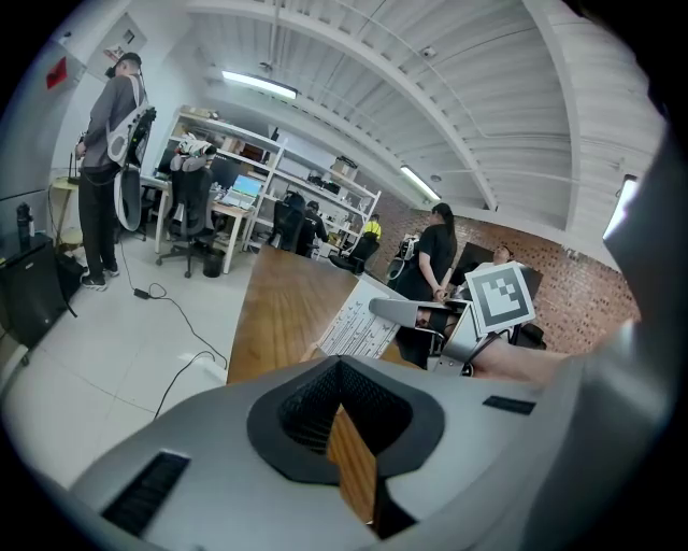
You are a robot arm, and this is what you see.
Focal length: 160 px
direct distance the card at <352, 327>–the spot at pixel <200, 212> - 171 cm
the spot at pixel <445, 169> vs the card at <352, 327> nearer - the card at <352, 327>
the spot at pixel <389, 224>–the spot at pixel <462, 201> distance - 219 cm
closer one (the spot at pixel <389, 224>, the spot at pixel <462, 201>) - the spot at pixel <462, 201>
